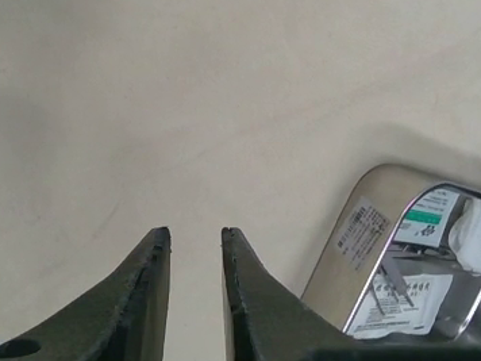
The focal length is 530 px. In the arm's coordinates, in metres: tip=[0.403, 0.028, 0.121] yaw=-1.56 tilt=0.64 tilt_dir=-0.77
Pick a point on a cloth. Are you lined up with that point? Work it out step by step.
Cloth: at (300, 3)
Where the gripper would land if lowered vertically: (94, 119)
Gap right in the picture: about 0.107 m
Gap up in the picture: about 0.044 m
Picture right, in the arm's axes = (cos(yaw), sin(yaw)) = (cos(-1.56), sin(-1.56)) = (0.011, -1.000)
Picture up, in the arm's axes = (-sin(yaw), cos(yaw)) = (1.000, 0.011)
Move = gap right * picture right + gap up * picture up = 0.107 * (0.011, -1.000) + 0.044 * (1.000, 0.011) = (0.045, -0.107) m
Goal = tip + move = (0.403, 0.028) + (0.045, -0.107) = (0.448, -0.079) m
Distance to move = sqrt(0.045^2 + (-0.107)^2) = 0.116 m
Lined up (within 0.02 m)? 0.116 >= 0.02, so no
